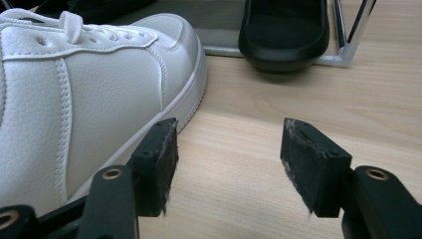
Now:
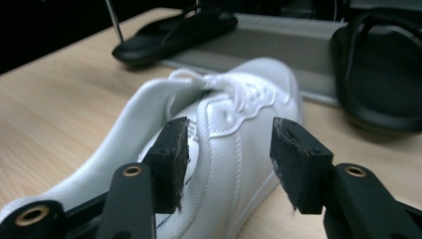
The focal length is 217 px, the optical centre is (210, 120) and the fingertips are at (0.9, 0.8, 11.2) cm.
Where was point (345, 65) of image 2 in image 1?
[246, 13]
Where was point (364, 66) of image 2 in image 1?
[266, 14]
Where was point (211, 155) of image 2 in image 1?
[6, 80]
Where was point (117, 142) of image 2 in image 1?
out of view
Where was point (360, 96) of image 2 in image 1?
[257, 38]
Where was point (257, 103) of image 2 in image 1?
[120, 42]
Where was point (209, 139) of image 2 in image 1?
[3, 63]
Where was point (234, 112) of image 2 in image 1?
[64, 42]
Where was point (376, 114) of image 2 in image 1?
[272, 51]
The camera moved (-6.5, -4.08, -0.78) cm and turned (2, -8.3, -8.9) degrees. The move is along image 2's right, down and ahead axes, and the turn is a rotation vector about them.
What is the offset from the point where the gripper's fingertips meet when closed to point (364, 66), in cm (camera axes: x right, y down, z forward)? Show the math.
In image 1: (266, 14)
Lens distortion: small
Corrected for the turn = (266, 14) rotated by (-2, 8.3, 8.9) degrees = (316, 30)
Parallax in x = 316 - 364 = -48 px
Pixels from centre = 316 - 210 = 106 px
Depth = (focal length × move right - pixels from centre × move ahead) / parallax = (217 × (-6.5) - 106 × (-0.78)) / (-48) = (-1410.5 - (-82.68)) / (-48) = -1327.82 / (-48) = 27.7 cm
Right of the camera ≈ 20.0 cm
Down from the camera ≈ -7.0 cm
From the fingertips = (right, down, depth) - fingertips = (20.0, -7.0, 27.7) - (0.9, 0.8, 11.2) = (19.1, -7.8, 16.5) cm
If I closed now, would that point be between the fingertips? no
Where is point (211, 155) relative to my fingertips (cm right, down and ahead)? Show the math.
In image 1: (6, 80)
Lens distortion: small
Corrected for the turn = (6, 80) rotated by (-2, 8.3, 8.9) degrees = (66, 67)
Parallax in x = 66 - 211 = -145 px
Pixels from centre = 66 - 210 = -144 px
Depth = (focal length × move right - pixels from centre × move ahead) / parallax = (217 × (-6.5) - (-144) × (-0.78)) / (-145) = (-1410.5 - 112.32) / (-145) = -1522.82 / (-145) = 10.5 cm
Right of the camera = (x - centre x) × depth / focal length = (211 - 210) × 10.5 / 217 = 0.0 cm
Down from the camera = (y - centre y) × depth / focal length = (155 - 120) × 10.5 / 217 = 1.7 cm
From the fingertips = (right, down, depth) - fingertips = (0.0, 1.7, 10.5) - (0.9, 0.8, 11.2) = (-0.9, 0.9, -0.7) cm
If I closed now, would that point be between the fingertips? yes
